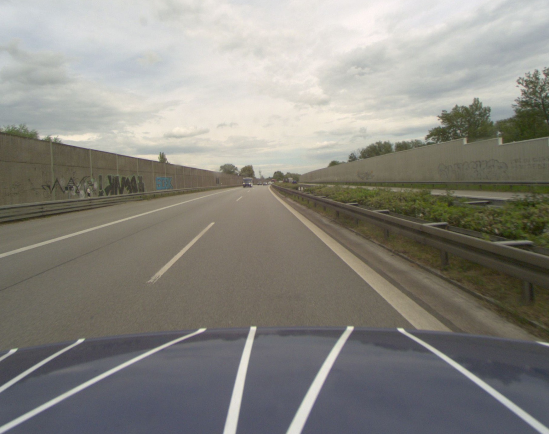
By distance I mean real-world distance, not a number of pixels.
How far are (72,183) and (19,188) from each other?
4.20 m

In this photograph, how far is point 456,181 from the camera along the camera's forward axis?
1009 inches

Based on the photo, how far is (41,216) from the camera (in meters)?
12.9

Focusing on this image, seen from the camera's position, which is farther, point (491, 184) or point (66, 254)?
point (491, 184)

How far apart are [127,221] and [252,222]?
5645 millimetres

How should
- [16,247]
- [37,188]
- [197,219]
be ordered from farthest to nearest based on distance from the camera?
[37,188] > [197,219] > [16,247]

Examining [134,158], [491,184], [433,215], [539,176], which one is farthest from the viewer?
[134,158]

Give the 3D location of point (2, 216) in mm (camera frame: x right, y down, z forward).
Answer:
(-11097, -28, 10891)

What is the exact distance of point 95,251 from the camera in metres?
7.01

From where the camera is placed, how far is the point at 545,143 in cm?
1960

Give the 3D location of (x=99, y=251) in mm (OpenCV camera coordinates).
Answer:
(-4403, 856, 7007)

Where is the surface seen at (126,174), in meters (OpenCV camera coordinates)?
(-13.79, -3.99, 25.31)

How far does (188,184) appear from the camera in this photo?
1788 inches

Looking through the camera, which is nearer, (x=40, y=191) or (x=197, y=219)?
(x=197, y=219)

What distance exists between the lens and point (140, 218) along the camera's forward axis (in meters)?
13.2

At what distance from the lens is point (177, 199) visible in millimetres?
25486

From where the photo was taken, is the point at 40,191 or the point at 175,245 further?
the point at 40,191

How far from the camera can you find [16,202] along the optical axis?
13571 millimetres

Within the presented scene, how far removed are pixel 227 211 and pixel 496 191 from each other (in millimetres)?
19531

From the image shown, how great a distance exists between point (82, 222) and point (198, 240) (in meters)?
7.55

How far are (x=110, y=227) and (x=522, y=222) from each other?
11708 mm

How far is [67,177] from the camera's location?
678 inches

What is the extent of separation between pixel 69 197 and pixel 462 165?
31.9 meters
